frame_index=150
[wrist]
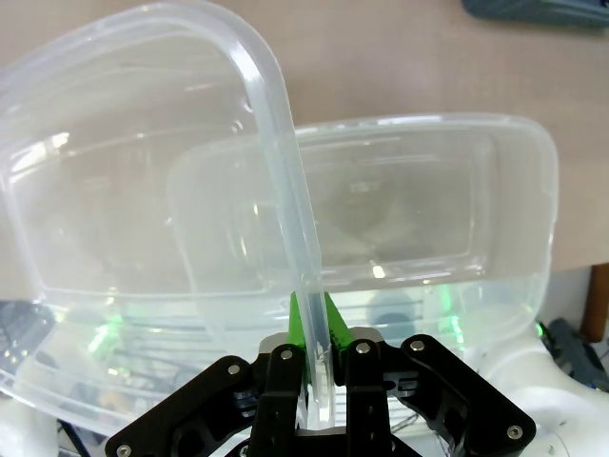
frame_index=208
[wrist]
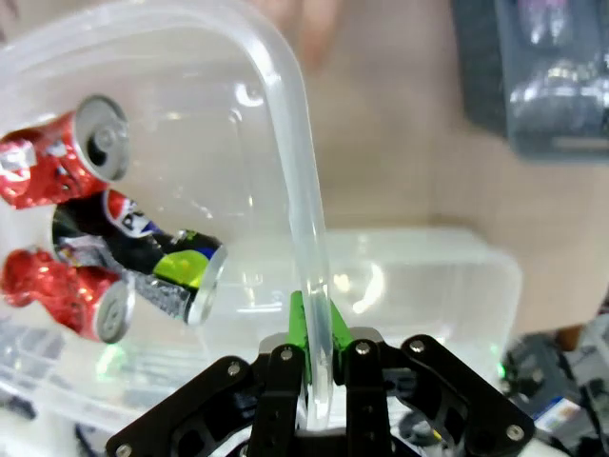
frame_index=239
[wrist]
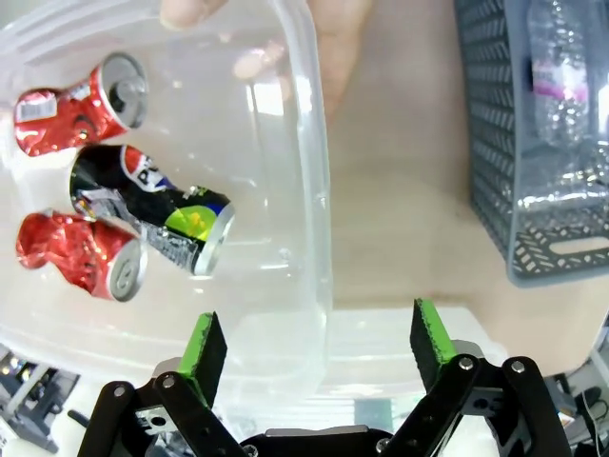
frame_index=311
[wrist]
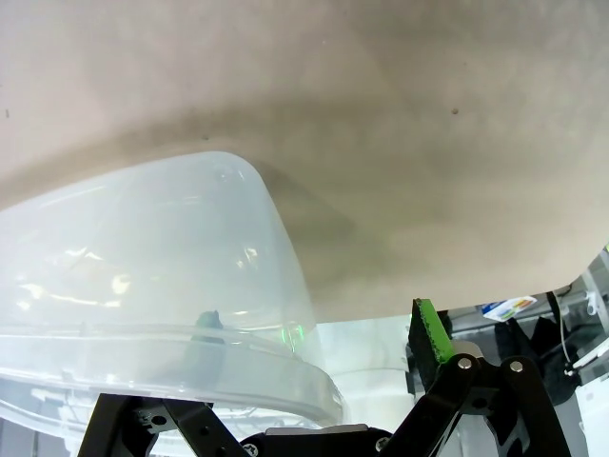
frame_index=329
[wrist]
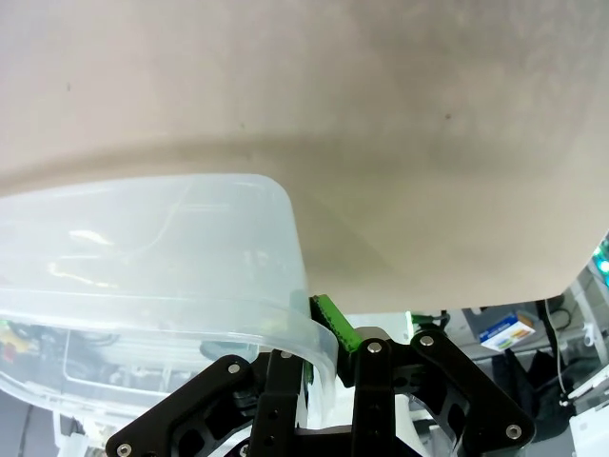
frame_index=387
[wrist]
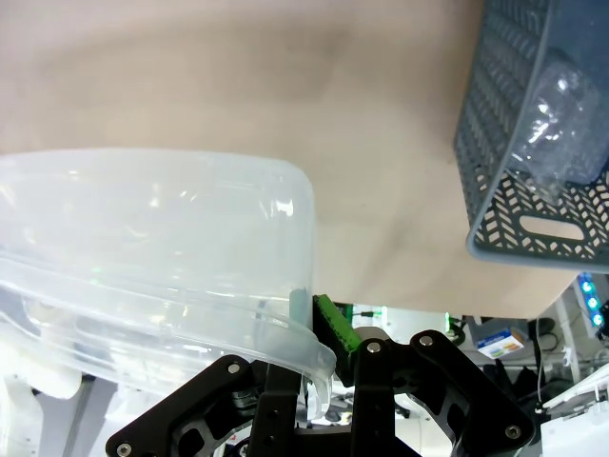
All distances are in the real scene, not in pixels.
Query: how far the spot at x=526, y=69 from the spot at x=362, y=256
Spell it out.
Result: Thirty-three centimetres
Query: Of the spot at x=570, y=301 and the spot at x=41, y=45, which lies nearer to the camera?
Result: The spot at x=41, y=45
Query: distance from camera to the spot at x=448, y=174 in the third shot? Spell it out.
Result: Thirty-two centimetres
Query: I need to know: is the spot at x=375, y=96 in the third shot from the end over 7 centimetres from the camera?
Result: Yes
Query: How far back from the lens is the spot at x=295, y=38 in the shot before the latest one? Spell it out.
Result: Thirteen centimetres
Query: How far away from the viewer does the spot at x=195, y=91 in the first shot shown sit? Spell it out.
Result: Thirty-two centimetres
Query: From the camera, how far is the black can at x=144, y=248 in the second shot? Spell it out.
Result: Eighteen centimetres
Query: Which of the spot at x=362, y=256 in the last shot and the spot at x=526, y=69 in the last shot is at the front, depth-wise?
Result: The spot at x=526, y=69 in the last shot
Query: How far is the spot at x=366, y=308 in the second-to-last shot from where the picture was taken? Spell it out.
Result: Twenty-seven centimetres
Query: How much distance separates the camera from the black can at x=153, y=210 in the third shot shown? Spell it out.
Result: Eighteen centimetres
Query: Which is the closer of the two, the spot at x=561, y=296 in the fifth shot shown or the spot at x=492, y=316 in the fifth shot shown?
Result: The spot at x=492, y=316 in the fifth shot shown
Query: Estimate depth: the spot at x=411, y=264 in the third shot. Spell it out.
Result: Thirty-six centimetres
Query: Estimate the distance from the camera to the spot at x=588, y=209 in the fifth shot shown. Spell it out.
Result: Nineteen centimetres
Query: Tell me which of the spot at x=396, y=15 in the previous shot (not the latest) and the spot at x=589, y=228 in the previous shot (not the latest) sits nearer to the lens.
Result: The spot at x=396, y=15 in the previous shot (not the latest)
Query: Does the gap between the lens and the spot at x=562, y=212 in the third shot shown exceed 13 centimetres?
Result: Yes
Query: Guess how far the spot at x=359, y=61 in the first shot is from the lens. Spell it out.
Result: Thirty centimetres
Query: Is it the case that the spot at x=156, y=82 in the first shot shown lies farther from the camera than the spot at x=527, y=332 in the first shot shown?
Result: No
